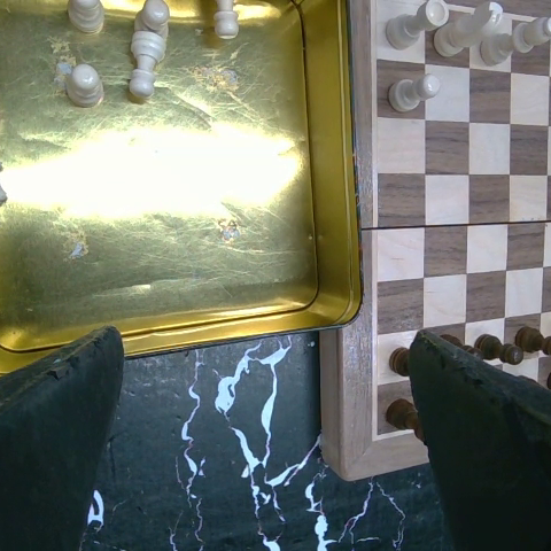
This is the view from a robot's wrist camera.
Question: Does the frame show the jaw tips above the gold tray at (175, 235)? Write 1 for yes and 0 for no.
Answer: 0.

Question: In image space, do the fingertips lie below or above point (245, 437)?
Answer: In the picture, the fingertips are above point (245, 437).

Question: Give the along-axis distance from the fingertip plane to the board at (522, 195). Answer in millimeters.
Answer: 150 millimeters.

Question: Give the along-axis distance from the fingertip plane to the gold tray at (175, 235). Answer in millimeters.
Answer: 97 millimeters.

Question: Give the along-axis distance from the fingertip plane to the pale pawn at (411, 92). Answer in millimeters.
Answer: 155 millimeters.

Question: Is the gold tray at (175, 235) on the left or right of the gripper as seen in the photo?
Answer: I'm going with left.

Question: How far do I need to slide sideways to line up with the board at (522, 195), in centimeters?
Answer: Something like 15.5 centimeters right.

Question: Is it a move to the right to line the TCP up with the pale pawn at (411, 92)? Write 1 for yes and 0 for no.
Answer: 1

